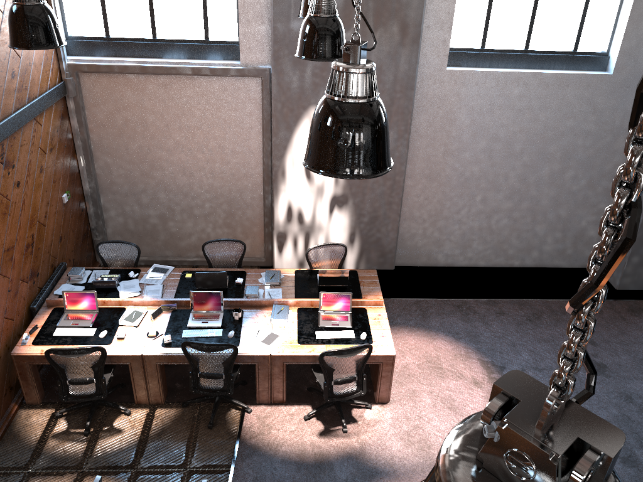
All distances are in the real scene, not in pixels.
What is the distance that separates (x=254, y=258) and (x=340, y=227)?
1556 mm

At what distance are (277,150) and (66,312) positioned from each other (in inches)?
133

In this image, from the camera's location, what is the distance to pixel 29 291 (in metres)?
6.52

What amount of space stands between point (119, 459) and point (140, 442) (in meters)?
0.26

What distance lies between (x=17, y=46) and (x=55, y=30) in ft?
1.06

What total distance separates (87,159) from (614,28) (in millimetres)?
7586

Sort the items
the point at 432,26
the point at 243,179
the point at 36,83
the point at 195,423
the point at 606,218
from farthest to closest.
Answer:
the point at 243,179
the point at 432,26
the point at 36,83
the point at 195,423
the point at 606,218

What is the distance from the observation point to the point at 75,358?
18.3 feet

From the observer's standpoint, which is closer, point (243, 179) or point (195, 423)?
point (195, 423)

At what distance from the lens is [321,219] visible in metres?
8.29

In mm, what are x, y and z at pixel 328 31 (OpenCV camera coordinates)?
(58, -1679, 4452)

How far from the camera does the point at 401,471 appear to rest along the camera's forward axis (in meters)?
5.65

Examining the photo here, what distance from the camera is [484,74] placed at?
7.66m

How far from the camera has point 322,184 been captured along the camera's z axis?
8.01 metres

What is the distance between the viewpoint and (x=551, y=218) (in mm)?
8821

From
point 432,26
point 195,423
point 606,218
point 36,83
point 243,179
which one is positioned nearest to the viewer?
point 606,218

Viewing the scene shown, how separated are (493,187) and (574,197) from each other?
1.31 metres

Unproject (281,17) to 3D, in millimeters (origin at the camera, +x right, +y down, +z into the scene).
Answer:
(-493, -2762, 6889)

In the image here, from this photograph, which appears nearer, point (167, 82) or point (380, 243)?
point (167, 82)

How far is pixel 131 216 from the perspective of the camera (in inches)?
335

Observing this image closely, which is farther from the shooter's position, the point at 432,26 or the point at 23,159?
the point at 432,26

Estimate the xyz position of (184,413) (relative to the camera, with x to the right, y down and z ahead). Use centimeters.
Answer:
(-153, 193, 622)

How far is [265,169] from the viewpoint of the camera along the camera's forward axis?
8.15 meters
